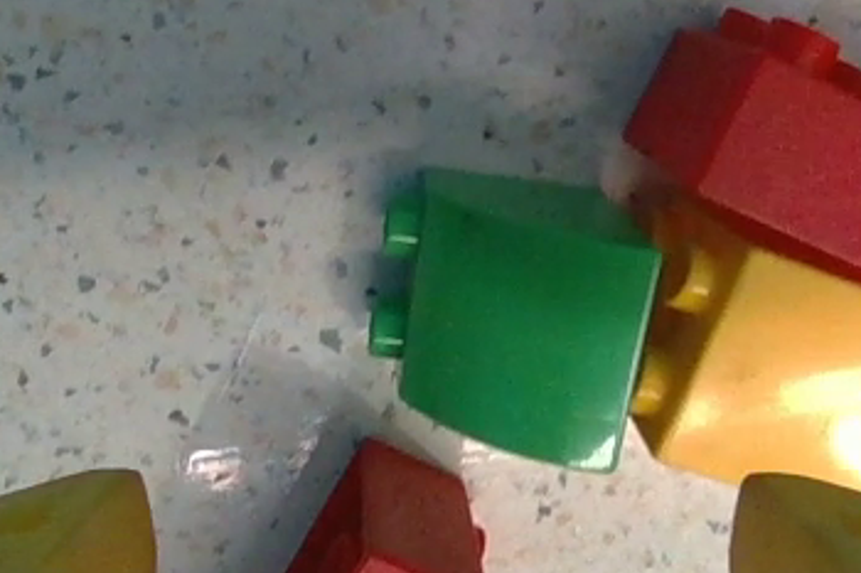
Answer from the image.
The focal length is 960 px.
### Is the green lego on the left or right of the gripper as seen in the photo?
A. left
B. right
B.

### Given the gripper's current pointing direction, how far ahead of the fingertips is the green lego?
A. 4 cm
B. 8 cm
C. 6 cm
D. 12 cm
A.

